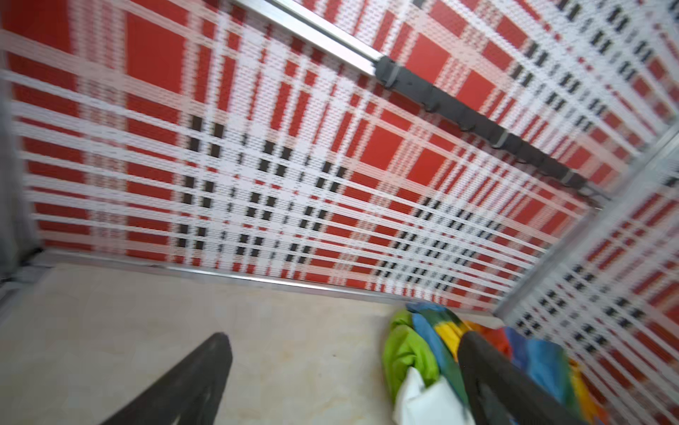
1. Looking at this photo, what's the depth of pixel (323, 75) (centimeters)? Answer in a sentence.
The camera sees pixel (323, 75) at a depth of 37.2 cm.
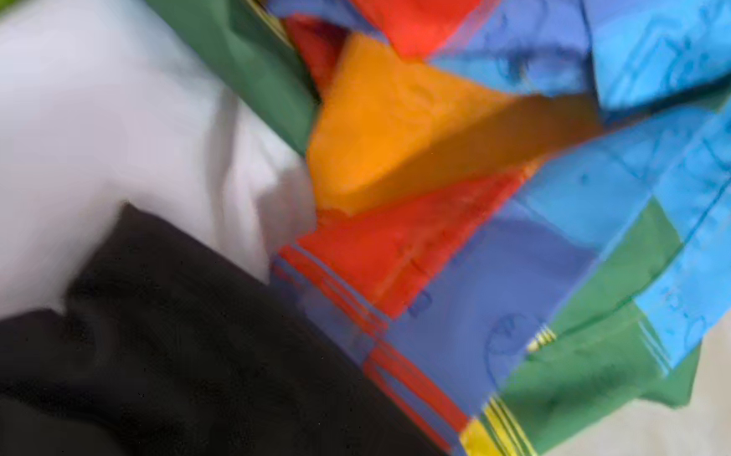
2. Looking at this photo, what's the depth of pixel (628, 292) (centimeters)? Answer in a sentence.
The camera sees pixel (628, 292) at a depth of 16.7 cm.
